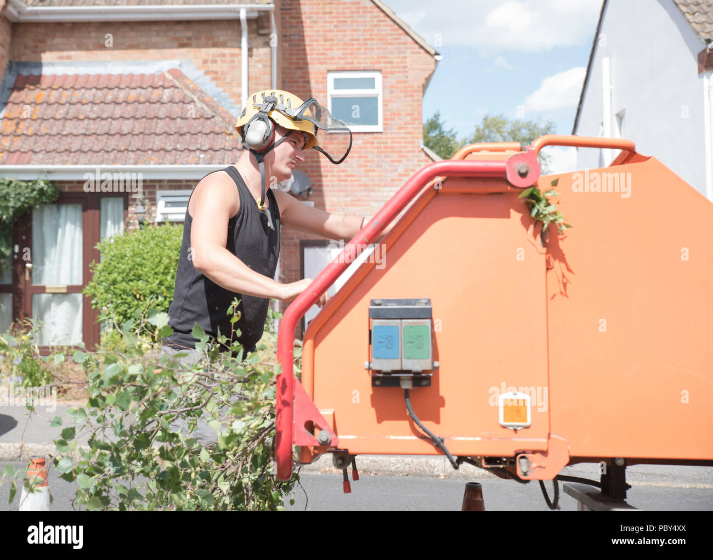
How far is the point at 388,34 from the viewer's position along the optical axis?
13.4 metres

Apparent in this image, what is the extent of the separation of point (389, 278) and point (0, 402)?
774 centimetres

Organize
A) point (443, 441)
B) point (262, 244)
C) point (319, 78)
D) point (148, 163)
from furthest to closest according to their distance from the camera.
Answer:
point (319, 78), point (148, 163), point (262, 244), point (443, 441)

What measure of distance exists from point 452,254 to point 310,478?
420 cm

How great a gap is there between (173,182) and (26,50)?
4.01 m

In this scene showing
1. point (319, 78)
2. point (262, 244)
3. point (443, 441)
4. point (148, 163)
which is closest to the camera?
point (443, 441)

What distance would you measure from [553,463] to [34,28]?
1229 centimetres

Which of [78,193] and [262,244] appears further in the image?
[78,193]

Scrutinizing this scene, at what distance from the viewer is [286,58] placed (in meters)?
13.4

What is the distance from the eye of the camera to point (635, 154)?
2303 millimetres

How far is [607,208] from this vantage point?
2.06 meters

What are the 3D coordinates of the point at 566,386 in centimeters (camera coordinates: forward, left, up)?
(202, -69, -35)

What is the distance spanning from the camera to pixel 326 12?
1352cm

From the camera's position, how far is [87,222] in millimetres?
10484

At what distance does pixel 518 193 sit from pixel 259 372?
1.08 m

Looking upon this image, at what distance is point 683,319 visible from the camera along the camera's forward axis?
203cm

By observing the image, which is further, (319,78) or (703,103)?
(319,78)

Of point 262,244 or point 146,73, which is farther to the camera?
point 146,73

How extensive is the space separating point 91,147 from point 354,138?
537cm

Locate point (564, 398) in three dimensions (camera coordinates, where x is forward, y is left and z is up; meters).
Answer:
(2.03, -0.68, -0.39)

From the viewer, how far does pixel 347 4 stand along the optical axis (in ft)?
44.3

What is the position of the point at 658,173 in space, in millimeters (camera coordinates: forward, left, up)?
(2066, -1013, 356)

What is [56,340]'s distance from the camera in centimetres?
1024
